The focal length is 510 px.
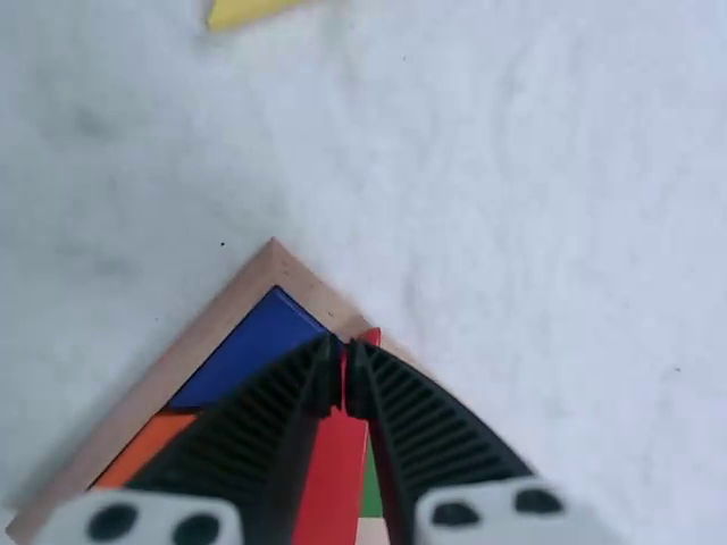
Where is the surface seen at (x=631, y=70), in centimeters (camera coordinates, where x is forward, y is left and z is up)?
(15.7, -8.3, 5.9)

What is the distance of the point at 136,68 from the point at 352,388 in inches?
4.49

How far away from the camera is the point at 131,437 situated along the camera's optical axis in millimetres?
170

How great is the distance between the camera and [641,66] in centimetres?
15.7

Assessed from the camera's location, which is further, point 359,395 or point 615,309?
point 615,309

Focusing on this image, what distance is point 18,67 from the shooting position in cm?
15.4

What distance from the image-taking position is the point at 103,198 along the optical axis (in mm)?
160

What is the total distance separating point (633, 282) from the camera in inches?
6.57

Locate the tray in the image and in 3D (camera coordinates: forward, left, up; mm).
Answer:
(205, 337), at (165, 48, -23)

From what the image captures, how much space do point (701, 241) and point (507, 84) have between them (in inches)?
3.16

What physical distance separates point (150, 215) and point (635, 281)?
15.5 centimetres

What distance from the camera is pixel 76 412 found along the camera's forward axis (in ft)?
0.560

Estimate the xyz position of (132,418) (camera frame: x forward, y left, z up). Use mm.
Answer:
(170, 74, -50)

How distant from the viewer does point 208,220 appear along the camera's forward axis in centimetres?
16.1

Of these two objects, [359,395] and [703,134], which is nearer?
[359,395]

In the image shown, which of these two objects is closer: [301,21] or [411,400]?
[411,400]

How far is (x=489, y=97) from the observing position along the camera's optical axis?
0.158 m

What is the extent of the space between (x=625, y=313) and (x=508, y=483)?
11.1 cm
